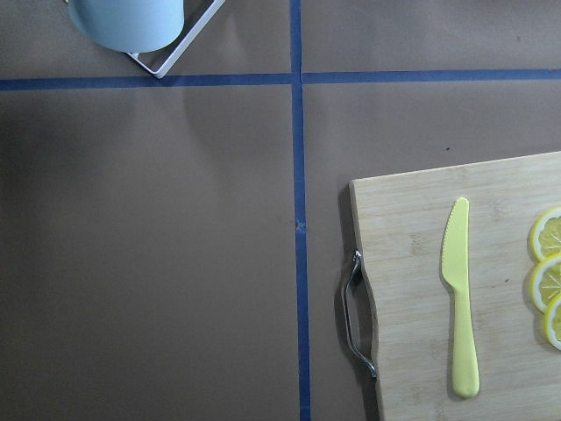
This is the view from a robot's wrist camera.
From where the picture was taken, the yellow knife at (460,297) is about 36 cm away.
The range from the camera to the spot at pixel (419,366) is 36 cm.
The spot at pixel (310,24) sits 37 cm from the camera.
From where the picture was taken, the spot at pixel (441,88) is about 37 cm away.
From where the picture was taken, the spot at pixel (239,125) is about 37 cm away.
